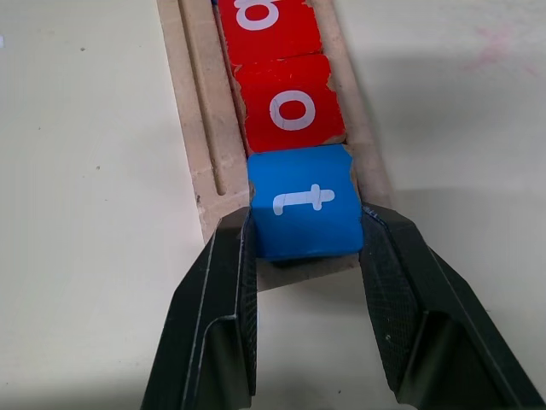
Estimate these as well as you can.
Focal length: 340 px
Q: i need the depth for pixel (75,52)
(Unit: inches) A rough figure will do.
A: 6 inches
Q: i need the depth for pixel (343,137)
(Unit: inches) A rough figure will do.
A: 5 inches
Q: i need the depth for pixel (90,376)
(Unit: inches) A rough figure will do.
A: 5 inches
